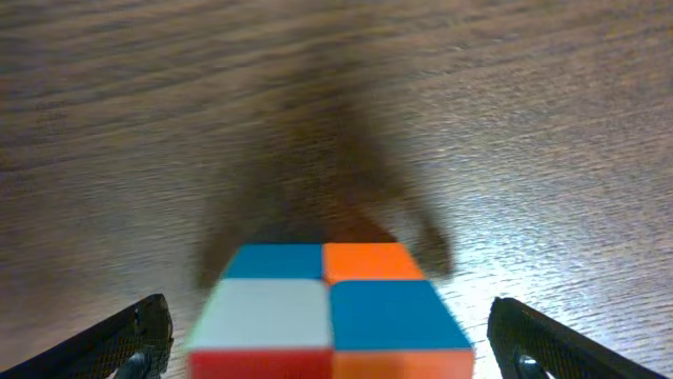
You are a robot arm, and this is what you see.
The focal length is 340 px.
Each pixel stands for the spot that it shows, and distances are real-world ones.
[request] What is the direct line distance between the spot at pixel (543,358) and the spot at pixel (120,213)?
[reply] 11.5 cm
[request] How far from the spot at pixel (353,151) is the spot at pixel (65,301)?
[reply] 10.0 cm
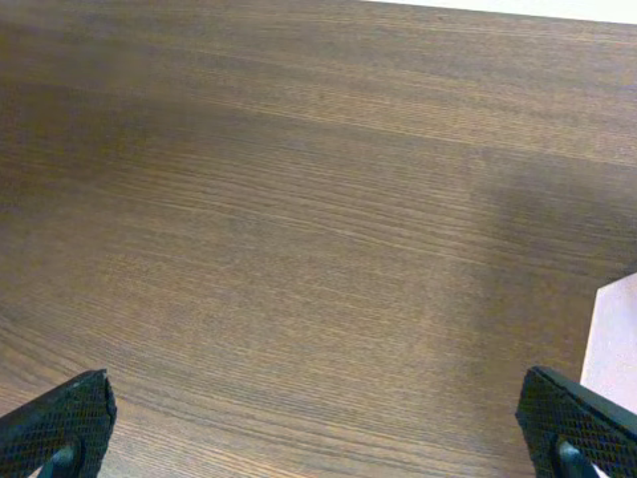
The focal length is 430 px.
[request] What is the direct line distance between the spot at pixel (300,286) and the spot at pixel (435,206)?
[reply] 12.7 cm
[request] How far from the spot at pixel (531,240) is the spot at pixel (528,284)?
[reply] 3.5 cm
